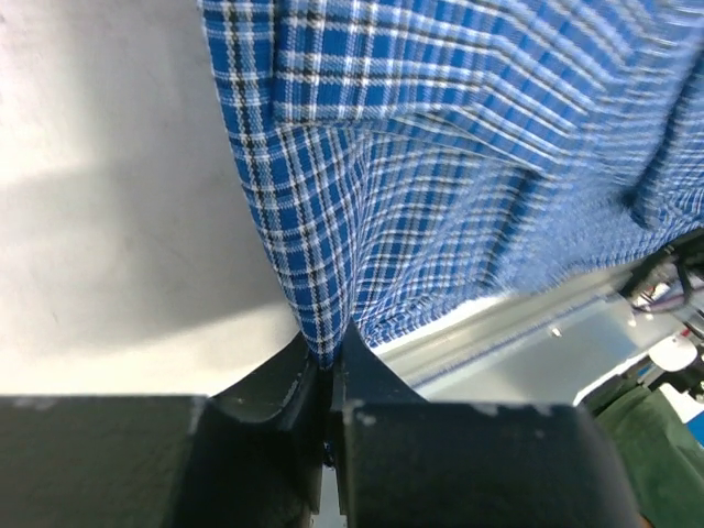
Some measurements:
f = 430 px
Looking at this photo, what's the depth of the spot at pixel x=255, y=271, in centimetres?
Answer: 13.5cm.
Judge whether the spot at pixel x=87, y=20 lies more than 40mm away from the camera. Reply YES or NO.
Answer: YES.
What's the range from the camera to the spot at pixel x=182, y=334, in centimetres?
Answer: 13.9cm.
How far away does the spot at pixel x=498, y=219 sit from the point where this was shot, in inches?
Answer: 7.2in.
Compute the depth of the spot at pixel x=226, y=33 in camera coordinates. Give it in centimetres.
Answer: 7.3cm.
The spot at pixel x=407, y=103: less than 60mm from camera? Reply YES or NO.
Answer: NO.
